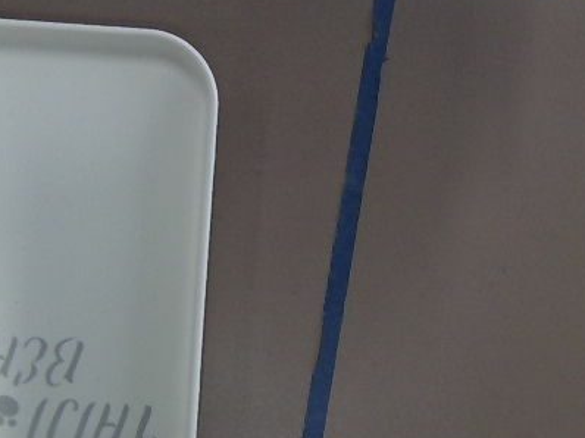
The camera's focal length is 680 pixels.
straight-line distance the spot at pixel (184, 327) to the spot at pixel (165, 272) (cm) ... 3
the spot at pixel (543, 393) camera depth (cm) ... 34
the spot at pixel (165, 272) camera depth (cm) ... 33
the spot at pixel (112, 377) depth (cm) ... 33
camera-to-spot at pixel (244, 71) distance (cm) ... 33
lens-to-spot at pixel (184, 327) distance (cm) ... 33
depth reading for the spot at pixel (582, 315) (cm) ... 34
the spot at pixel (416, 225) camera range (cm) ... 33
